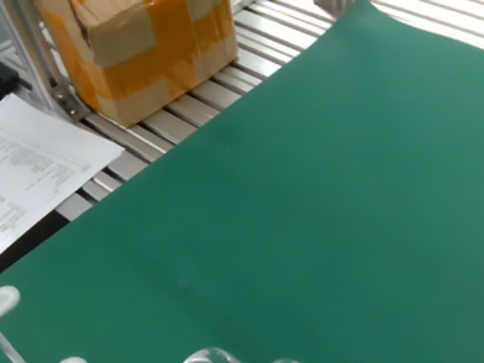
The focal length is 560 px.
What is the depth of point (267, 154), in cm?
64.5
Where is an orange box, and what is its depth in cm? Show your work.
Pixel: (145, 48)
Opposite edges: (64, 62), (229, 62)
Span in pixels = 229 − 64 = 165 px
True span ≈ 20.8 cm
Distance = focal length × true span / span in pixels = 560 × 20.8 / 165 = 70.6 cm
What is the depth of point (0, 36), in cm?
133.3
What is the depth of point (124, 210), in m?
0.61
